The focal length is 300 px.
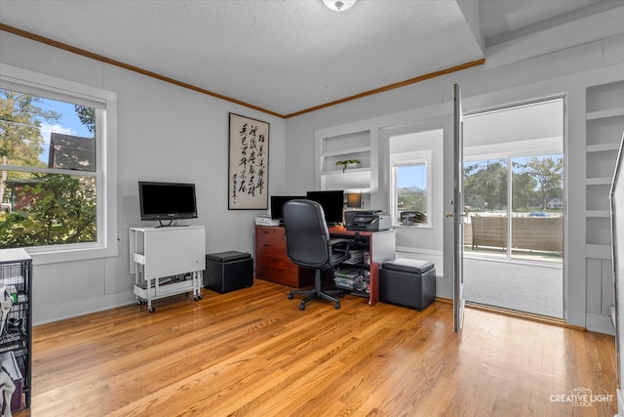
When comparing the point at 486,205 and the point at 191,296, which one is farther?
the point at 486,205

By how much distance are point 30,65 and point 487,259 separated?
677cm

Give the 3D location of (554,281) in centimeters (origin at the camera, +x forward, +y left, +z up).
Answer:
(404, -325, -98)

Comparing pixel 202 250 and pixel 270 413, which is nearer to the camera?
pixel 270 413

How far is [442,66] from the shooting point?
10.2ft

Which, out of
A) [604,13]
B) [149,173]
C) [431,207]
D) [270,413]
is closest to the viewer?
[270,413]

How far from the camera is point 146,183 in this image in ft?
9.89

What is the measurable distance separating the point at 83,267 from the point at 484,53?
4.32 m

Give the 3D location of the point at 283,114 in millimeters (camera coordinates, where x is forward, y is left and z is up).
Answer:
(4688, 448, 1459)

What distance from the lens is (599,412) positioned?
1.48m

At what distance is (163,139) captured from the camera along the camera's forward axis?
11.1 ft

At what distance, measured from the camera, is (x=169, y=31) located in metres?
2.48

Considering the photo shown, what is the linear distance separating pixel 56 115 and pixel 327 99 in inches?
115

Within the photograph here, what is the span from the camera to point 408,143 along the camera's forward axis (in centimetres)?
376

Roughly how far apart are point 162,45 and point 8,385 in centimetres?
262

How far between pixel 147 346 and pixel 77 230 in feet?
4.90

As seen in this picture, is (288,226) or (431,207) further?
(431,207)

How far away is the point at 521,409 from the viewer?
1499mm

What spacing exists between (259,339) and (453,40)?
2967 millimetres

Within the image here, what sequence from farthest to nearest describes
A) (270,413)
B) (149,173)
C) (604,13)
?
(149,173), (604,13), (270,413)

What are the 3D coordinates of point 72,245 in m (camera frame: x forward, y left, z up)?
(2.85, 2.27, -0.35)

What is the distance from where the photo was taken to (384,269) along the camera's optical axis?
317 centimetres

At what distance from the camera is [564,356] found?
2027mm
